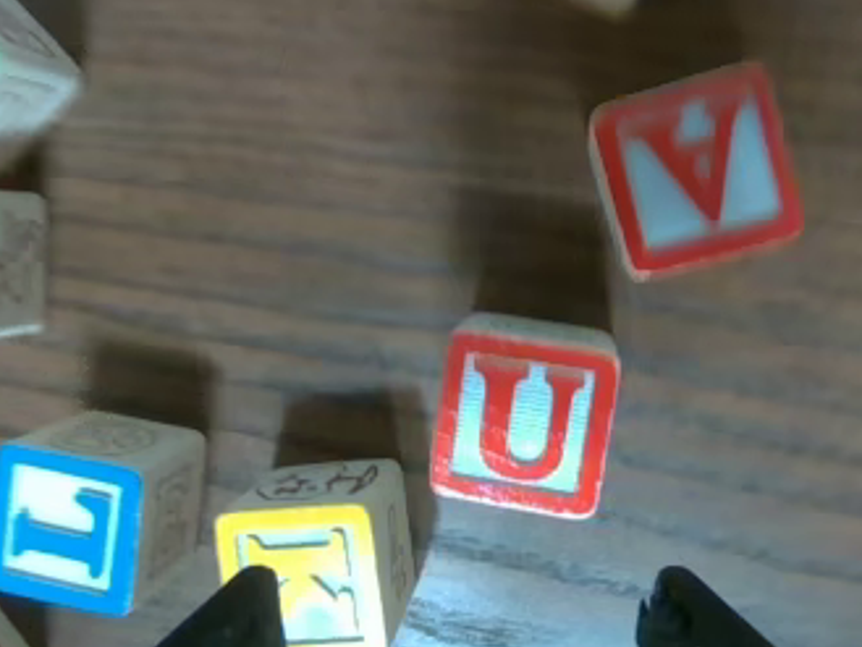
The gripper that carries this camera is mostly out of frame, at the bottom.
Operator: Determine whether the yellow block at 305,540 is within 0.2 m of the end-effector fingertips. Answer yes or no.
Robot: Yes
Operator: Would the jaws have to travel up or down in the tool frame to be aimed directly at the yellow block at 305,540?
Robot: Down
